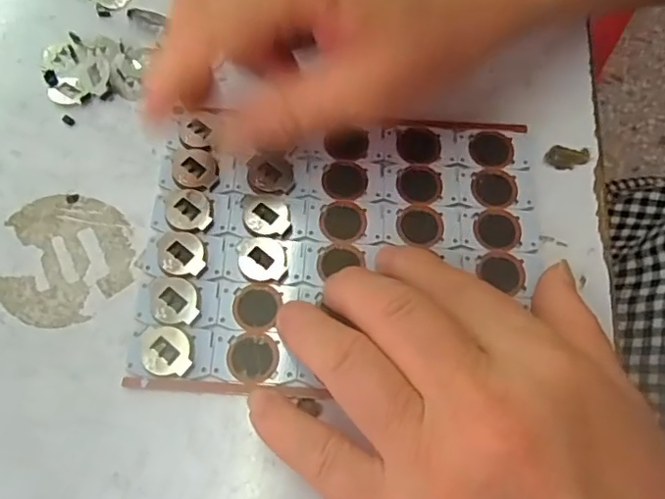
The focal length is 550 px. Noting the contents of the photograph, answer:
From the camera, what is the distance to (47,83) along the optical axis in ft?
0.77

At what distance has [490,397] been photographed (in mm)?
136

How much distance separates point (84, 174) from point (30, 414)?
0.09m

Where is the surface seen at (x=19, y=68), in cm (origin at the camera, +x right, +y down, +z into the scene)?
(-13.8, -8.0, 23.8)

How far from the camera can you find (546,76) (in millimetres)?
246

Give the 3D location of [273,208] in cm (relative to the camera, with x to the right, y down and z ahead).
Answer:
(-2.3, -1.6, 21.5)

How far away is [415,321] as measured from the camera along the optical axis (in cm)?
15.6

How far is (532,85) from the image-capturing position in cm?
24.4

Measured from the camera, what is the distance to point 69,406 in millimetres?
189

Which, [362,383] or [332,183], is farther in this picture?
[332,183]

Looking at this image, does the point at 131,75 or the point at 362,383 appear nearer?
the point at 362,383

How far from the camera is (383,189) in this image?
0.732 ft

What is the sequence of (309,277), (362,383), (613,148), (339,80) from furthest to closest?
(613,148)
(309,277)
(339,80)
(362,383)

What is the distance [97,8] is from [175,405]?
0.602 ft

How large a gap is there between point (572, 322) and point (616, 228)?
0.15m

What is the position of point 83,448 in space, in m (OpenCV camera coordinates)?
(-0.084, 0.067, 0.185)

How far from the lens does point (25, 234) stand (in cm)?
21.1

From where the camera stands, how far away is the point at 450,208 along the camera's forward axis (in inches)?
8.72

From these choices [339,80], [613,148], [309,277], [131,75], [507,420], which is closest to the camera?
[507,420]

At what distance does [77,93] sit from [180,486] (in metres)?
0.17

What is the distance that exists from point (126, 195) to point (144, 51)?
7.2 centimetres

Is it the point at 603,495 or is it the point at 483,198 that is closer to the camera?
the point at 603,495

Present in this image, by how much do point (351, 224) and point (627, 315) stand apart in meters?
0.13
